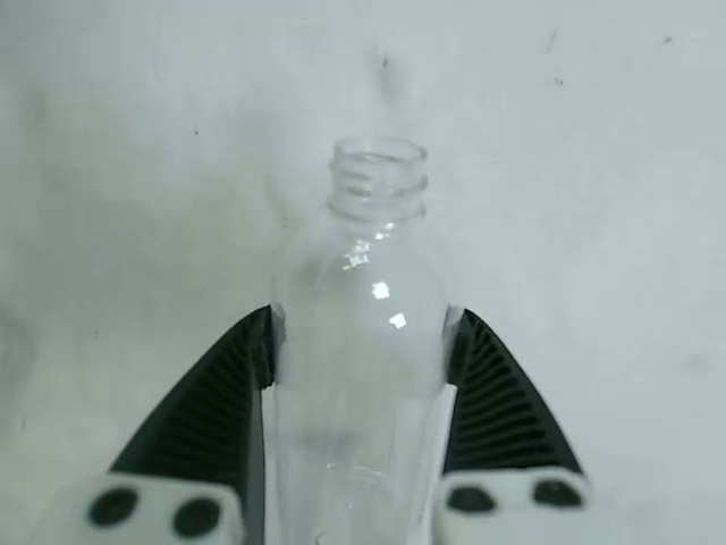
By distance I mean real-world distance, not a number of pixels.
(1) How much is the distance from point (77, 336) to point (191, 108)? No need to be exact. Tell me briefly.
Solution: 82 mm or so.
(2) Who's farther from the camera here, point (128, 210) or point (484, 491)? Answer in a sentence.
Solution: My answer is point (128, 210).
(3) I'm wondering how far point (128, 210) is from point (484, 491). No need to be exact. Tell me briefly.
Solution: About 130 mm.
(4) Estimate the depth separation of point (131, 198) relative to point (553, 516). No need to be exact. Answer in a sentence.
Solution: Point (131, 198) is farther by 82 mm.
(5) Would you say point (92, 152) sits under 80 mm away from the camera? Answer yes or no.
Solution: no
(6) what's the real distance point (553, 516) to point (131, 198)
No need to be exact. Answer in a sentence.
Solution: That's roughly 140 mm.
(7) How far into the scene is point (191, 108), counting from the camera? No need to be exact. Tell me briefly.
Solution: Maybe 148 mm.
